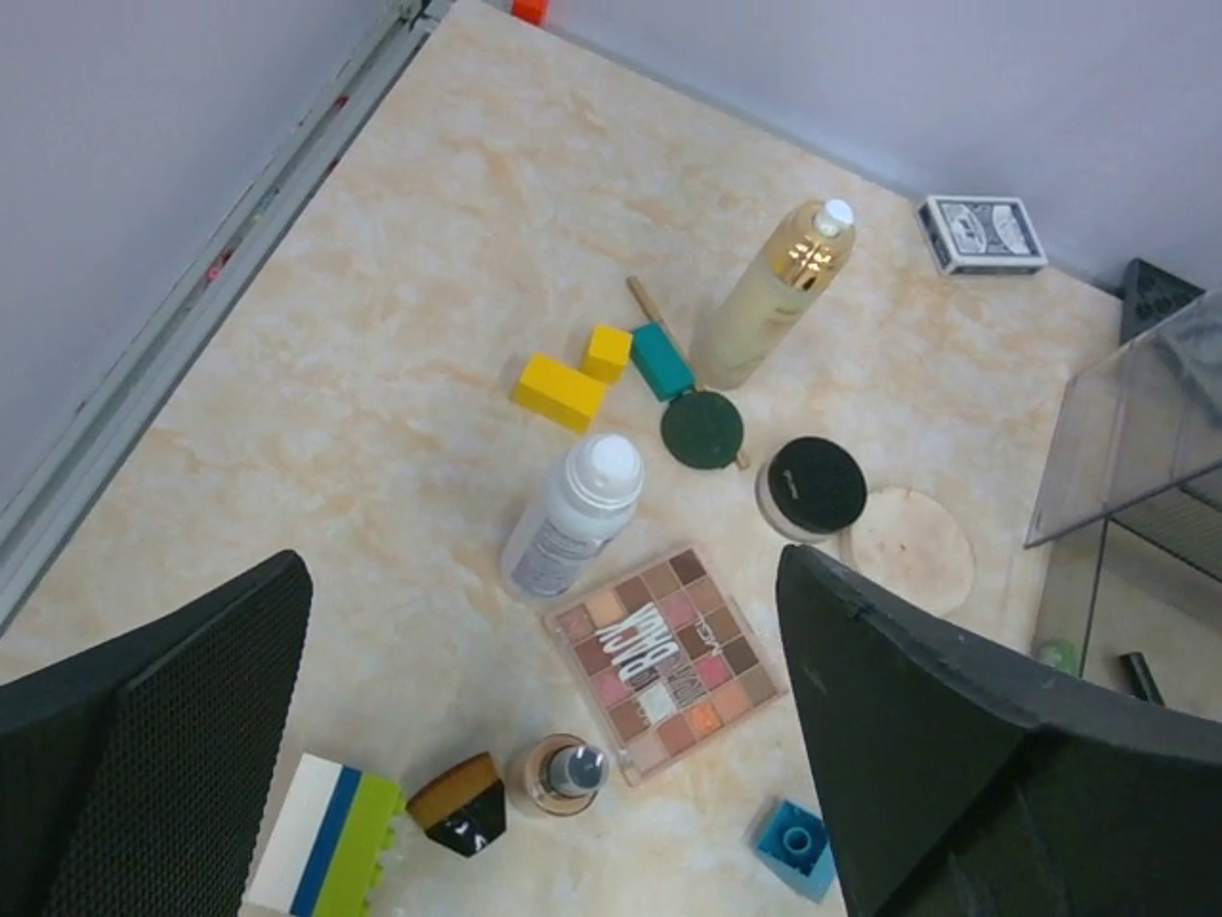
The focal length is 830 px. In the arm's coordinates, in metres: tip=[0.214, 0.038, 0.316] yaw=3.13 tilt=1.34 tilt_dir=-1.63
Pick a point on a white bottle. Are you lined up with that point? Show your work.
White bottle: pixel (581, 507)
Spot straight below the gripper: (418, 761)
Gap right in the image ≈ 0.051 m
Gap up in the image ≈ 0.088 m
Image right, in the arm's axes = (cos(yaw), sin(yaw)) = (cos(3.13), sin(3.13)) = (-1.000, 0.012)
Image up, in the arm's axes = (-sin(yaw), cos(yaw)) = (-0.012, -1.000)
Move = gap right × image right + gap up × image up = 0.051 × (-1.000, 0.012) + 0.088 × (-0.012, -1.000) = (-0.052, -0.087) m
New position = tip + move = (0.214, 0.038) + (-0.052, -0.087) = (0.162, -0.049) m
Length of the move = √((-0.052)² + (-0.087)²) = 0.101 m
Lined up (within 0.02 m)? 0.101 ≥ 0.02, so no
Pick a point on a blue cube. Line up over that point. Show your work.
Blue cube: pixel (795, 845)
Spot straight below the gripper: (418, 761)
Gap right in the image ≈ 0.198 m
Gap up in the image ≈ -0.037 m
Image right, in the arm's axes = (cos(yaw), sin(yaw)) = (cos(3.13), sin(3.13)) = (-1.000, 0.012)
Image up, in the arm's axes = (-sin(yaw), cos(yaw)) = (-0.012, -1.000)
Move = gap right × image right + gap up × image up = 0.198 × (-1.000, 0.012) + (-0.037) × (-0.012, -1.000) = (-0.198, 0.039) m
New position = tip + move = (0.214, 0.038) + (-0.198, 0.039) = (0.016, 0.077) m
Length of the move = √((-0.198)² + 0.039²) = 0.202 m
Lined up before the move (within 0.02 m)? 0.202 ≥ 0.02, so no
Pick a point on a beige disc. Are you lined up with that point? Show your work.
Beige disc: pixel (907, 549)
Spot straight below the gripper: (418, 761)
Gap right in the image ≈ 0.293 m
Gap up in the image ≈ 0.132 m
Image right, in the arm's axes = (cos(yaw), sin(yaw)) = (cos(3.13), sin(3.13)) = (-1.000, 0.012)
Image up, in the arm's axes = (-sin(yaw), cos(yaw)) = (-0.012, -1.000)
Move = gap right × image right + gap up × image up = 0.293 × (-1.000, 0.012) + 0.132 × (-0.012, -1.000) = (-0.295, -0.128) m
New position = tip + move = (0.214, 0.038) + (-0.295, -0.128) = (-0.081, -0.090) m
Length of the move = √((-0.295)² + (-0.128)²) = 0.322 m
Lined up (within 0.02 m)? 0.322 ≥ 0.02, so no
